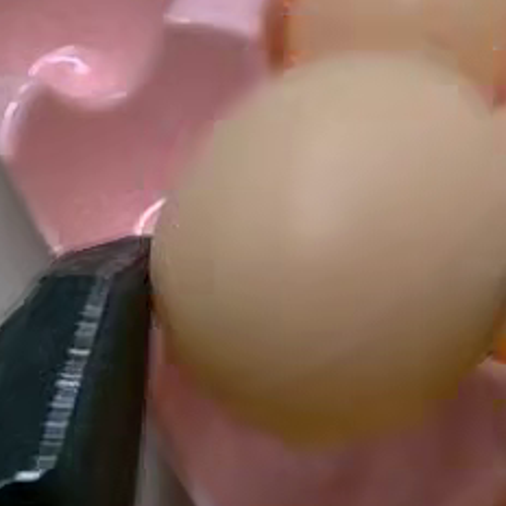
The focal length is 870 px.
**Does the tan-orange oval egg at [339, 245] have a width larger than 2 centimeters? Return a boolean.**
true

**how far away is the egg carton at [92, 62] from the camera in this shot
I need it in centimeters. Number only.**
17.4

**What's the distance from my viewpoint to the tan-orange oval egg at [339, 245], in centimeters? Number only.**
8.4

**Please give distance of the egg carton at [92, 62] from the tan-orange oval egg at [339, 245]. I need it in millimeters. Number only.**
105

